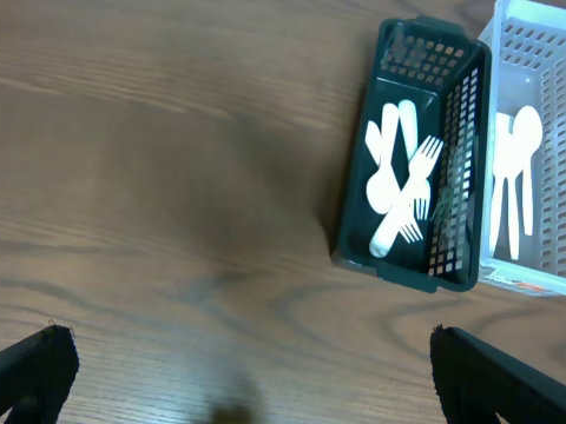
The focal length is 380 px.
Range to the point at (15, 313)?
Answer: Roughly 36.5 centimeters from the viewpoint.
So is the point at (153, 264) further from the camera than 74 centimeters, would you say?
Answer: nope
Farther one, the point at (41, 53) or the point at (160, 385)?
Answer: The point at (41, 53), by depth.
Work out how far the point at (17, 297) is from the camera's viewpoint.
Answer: That's 37.0 centimeters.
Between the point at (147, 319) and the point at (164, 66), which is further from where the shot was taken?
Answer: The point at (164, 66) is the farther one.
